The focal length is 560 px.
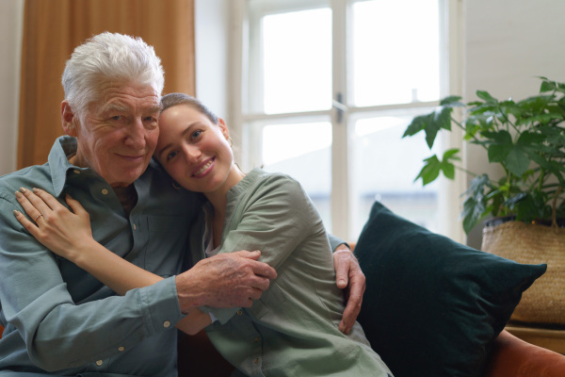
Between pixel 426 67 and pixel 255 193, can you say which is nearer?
pixel 255 193

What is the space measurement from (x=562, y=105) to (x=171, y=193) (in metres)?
1.32

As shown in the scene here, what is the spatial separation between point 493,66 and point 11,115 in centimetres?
222

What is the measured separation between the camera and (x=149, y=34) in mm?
2609

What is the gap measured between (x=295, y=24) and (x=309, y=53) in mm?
173

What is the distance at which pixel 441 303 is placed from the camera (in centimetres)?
136

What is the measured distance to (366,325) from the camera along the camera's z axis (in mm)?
1527

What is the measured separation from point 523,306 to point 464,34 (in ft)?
3.73

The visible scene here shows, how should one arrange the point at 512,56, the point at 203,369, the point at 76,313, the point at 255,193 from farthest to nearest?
the point at 512,56, the point at 203,369, the point at 255,193, the point at 76,313

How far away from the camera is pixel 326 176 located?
286 centimetres

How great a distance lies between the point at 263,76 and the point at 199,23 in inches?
19.4

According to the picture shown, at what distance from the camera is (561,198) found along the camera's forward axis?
6.61 ft

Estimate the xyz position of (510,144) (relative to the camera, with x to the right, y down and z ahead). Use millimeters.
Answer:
(750, -144, 1839)

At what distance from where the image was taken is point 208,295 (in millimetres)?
1198

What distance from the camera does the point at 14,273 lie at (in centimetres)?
121

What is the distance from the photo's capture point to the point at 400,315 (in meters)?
1.44

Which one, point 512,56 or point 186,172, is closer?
point 186,172

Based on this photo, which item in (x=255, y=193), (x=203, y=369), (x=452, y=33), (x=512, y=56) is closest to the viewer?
(x=255, y=193)

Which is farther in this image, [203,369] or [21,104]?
[21,104]

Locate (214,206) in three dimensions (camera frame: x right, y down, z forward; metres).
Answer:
(-0.19, 0.05, 1.58)

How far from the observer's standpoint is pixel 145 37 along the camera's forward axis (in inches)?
103

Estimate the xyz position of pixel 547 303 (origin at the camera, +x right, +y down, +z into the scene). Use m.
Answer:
(0.85, 0.37, 1.80)

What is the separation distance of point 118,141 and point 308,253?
0.55m
